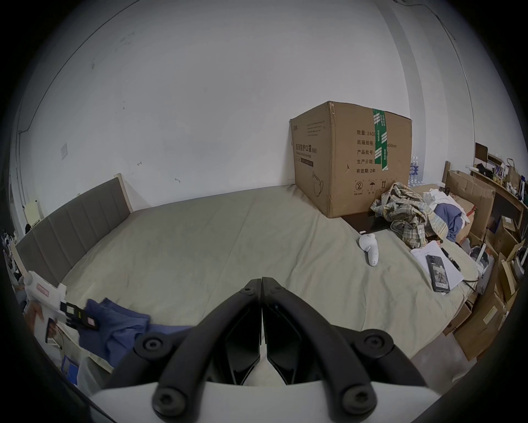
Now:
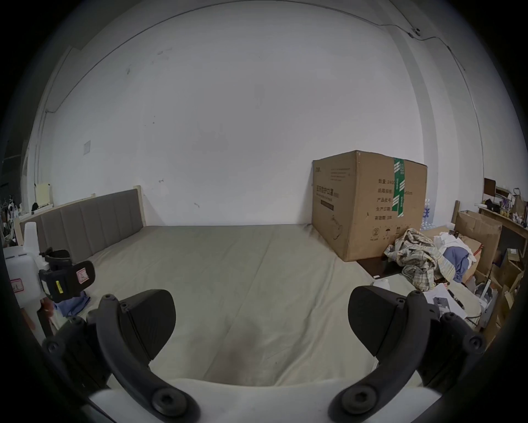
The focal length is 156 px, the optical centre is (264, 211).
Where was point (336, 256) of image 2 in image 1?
[320, 213]
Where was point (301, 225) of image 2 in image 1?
[284, 186]
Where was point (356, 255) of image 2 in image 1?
[340, 211]
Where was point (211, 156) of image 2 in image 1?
[184, 129]
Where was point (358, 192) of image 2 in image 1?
[335, 144]
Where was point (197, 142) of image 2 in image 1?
[169, 118]
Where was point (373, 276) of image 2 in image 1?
[359, 231]
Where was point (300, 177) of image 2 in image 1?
[279, 138]
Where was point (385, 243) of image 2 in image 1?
[371, 198]
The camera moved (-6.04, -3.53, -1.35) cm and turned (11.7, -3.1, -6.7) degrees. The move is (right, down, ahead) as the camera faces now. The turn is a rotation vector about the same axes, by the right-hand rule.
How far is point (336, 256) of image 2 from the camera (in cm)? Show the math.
Match in image 1: (320, 213)
Lens distortion: too large to triangulate
Estimated depth ≈ 70.0 cm
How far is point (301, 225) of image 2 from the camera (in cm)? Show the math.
Match in image 1: (284, 186)
Lens distortion: small
Corrected for the turn = (284, 186) rotated by (-11.7, 3.1, 6.7) degrees = (293, 221)
Shift in x = 293 − 301 = -8 px, too small to triangulate
Estimated depth ≈ 118.6 cm
